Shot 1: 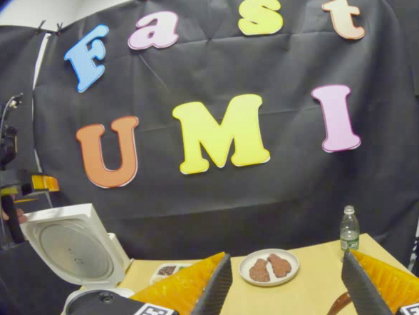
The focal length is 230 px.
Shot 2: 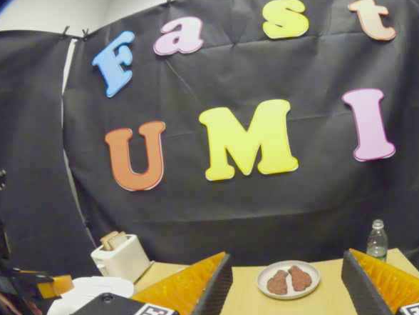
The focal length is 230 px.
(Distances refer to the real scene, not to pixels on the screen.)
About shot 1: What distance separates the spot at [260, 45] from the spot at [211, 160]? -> 58.8 centimeters.
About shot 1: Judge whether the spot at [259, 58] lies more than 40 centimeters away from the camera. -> Yes.
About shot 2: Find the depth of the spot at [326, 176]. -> 74.3 centimeters.
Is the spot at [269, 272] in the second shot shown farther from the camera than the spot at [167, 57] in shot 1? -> No.
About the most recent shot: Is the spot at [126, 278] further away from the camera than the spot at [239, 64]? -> No.
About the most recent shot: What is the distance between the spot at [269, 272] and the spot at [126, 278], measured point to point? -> 53.7 centimeters.
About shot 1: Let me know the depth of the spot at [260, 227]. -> 86.4 centimeters.
